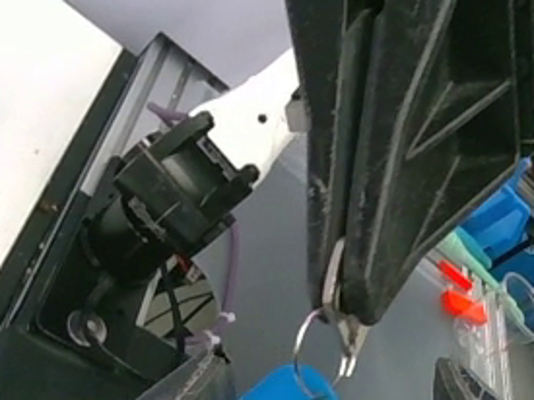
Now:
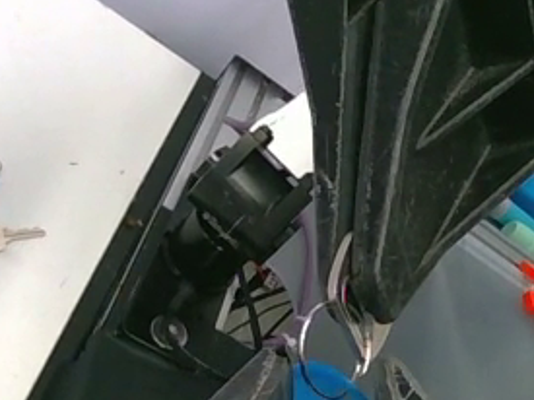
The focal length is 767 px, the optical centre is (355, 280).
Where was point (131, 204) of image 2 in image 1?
[45, 188]
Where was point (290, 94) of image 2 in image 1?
[216, 77]
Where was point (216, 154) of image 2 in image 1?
[147, 139]
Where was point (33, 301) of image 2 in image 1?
out of view
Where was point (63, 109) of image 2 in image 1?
out of view
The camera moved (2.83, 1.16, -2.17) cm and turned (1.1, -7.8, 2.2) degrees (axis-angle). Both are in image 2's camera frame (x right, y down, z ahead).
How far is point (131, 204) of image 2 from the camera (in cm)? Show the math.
Same point in image 1: (45, 188)
Lens distortion: small
Without the rotation = (45, 188) rotated by (-1.1, 7.8, -2.2) degrees = (158, 216)
Shift in x = 158 - 131 = 27 px
Pixels from centre = 158 - 355 = -197 px
Depth = (focal length * move right - pixels from centre * move ahead) / shift = (767 * 2.83 - (-197) * (-2.17)) / 27 = (2170.61 - 427.49) / 27 = 1743.12 / 27 = 64.6 cm
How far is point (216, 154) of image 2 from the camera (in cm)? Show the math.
Same point in image 1: (147, 139)
Lens distortion: small
Without the rotation = (147, 139) rotated by (-1.1, 7.8, -2.2) degrees = (251, 164)
Shift in x = 251 - 216 = 35 px
Pixels from centre = 251 - 355 = -104 px
Depth = (focal length * move right - pixels from centre * move ahead) / shift = (767 * 2.83 - (-104) * (-2.17)) / 35 = (2170.61 - 225.68) / 35 = 1944.93 / 35 = 55.6 cm
